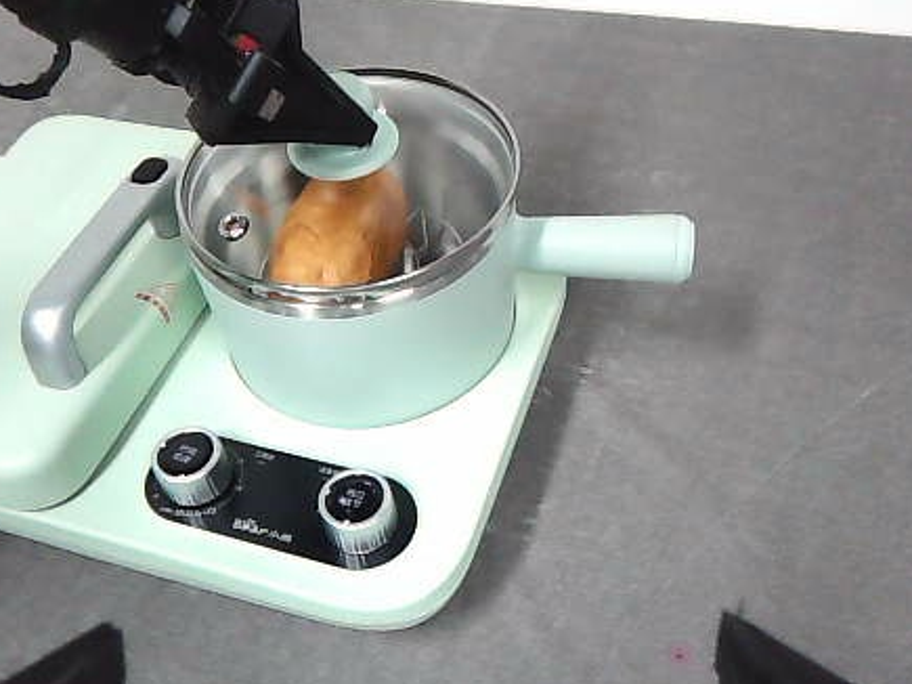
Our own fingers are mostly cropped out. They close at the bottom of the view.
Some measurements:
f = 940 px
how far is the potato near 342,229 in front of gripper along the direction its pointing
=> 32.8 cm
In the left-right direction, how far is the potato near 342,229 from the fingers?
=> 3.5 cm to the left
